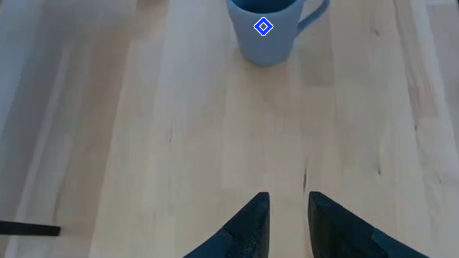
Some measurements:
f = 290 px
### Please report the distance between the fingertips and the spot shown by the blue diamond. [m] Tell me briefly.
Around 0.252 m to the spot shown by the blue diamond.

